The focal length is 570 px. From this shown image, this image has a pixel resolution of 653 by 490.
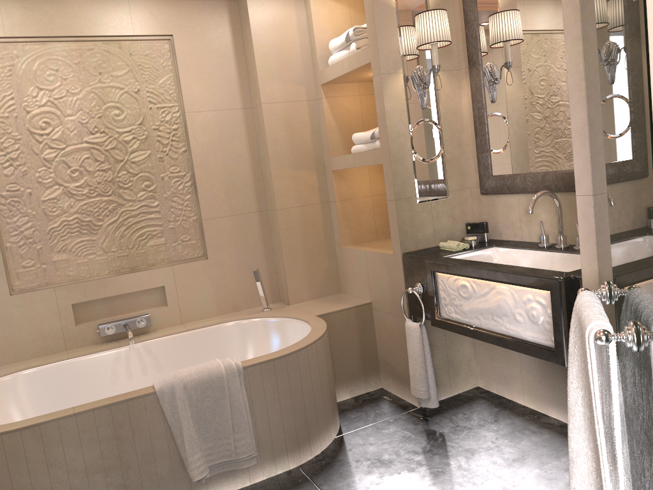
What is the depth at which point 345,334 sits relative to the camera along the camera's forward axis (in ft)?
10.8

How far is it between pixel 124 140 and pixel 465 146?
192cm

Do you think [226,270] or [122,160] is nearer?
[122,160]

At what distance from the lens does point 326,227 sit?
3613 millimetres

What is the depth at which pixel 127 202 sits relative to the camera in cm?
325

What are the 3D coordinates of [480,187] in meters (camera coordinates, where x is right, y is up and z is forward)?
(0.82, 0.31, 3.01)

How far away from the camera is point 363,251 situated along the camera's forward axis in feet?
10.9

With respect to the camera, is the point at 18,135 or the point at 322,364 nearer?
the point at 322,364

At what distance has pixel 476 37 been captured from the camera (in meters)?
2.86

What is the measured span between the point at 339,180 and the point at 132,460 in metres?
2.00

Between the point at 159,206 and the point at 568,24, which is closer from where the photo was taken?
the point at 568,24

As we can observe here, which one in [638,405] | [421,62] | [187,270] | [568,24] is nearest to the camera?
[638,405]

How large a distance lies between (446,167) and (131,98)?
1817 millimetres

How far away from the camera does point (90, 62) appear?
3.12m

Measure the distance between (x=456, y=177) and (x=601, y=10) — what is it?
57.2 inches

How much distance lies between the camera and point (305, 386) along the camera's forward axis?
2.65m

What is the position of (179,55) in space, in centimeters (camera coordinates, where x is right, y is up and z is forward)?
(-86, 110, 330)

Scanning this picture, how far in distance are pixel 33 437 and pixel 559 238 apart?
2.31m

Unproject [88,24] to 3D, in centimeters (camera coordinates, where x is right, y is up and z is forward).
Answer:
(-130, 120, 308)

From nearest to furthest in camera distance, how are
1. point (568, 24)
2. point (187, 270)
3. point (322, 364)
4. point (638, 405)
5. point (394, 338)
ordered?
point (638, 405) < point (568, 24) < point (322, 364) < point (394, 338) < point (187, 270)

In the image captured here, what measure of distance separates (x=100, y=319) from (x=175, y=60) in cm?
156

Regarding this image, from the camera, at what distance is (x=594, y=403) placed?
3.84 ft

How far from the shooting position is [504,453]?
8.20ft
